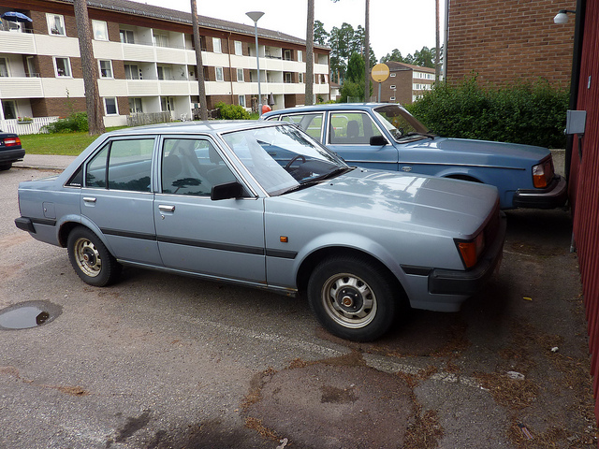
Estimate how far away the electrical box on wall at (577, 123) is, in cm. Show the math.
Edges: (575, 110), (575, 134)
Actual span ≈ 29.2 cm
Span in the image = 134 − 110 = 24 px
Focal length ≈ 470 px
Distance = focal length × actual span ÷ span in the image = 470 × 29.2 ÷ 24 = 571.8 cm
